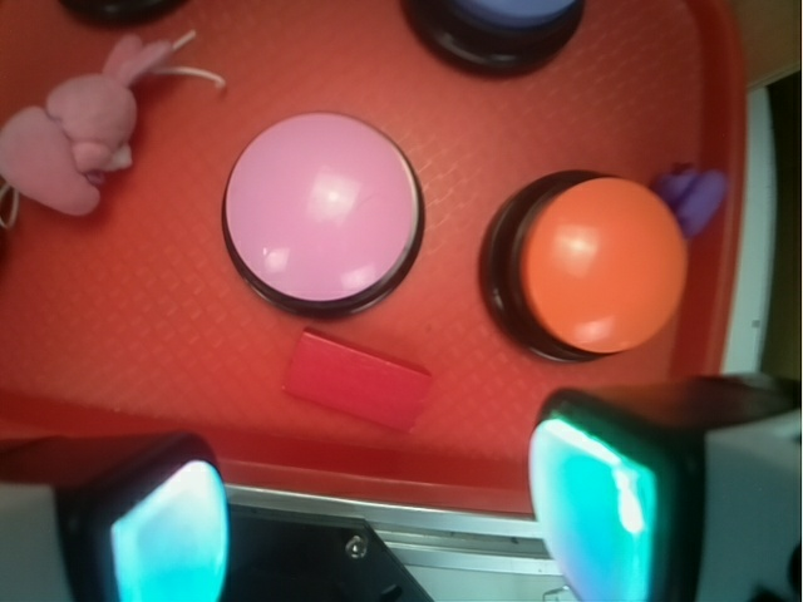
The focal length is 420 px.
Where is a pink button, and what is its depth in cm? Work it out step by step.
Pixel: (324, 207)
Edge pixels: (324, 113), (324, 315)
Size in the image = 315 - 113 = 202 px
True size ≈ 8.1 cm
Distance = focal length · true size / size in the image = 420 · 8.1 / 202 = 16.8 cm
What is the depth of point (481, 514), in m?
0.186
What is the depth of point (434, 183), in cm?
19.0
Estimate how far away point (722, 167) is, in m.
0.190
